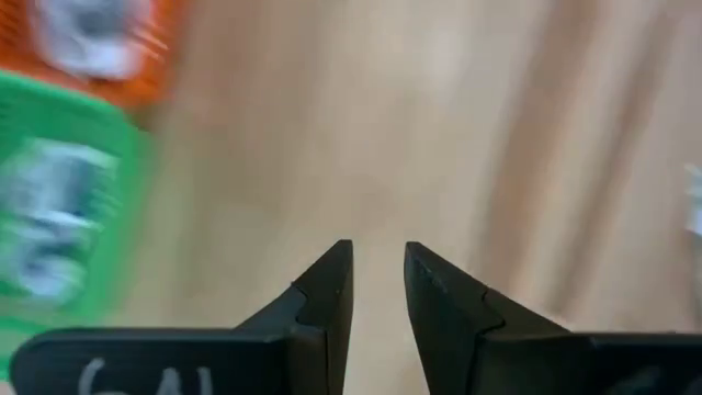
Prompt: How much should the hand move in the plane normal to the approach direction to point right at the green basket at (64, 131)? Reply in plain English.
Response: In the gripper's frame, pointing the fingers straight at the green basket at (64, 131) calls for a shift of 0.19 m to the left and 0.02 m up.

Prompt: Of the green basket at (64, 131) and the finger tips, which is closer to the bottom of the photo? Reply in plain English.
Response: The finger tips are nearer the bottom of the photo than the green basket at (64, 131).

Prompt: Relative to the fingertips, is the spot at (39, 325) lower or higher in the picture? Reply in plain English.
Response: In the picture, the spot at (39, 325) appears lower than the fingertips.

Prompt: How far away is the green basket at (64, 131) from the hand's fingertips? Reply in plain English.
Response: From the end effector fingertips to the green basket it is 0.23 m.

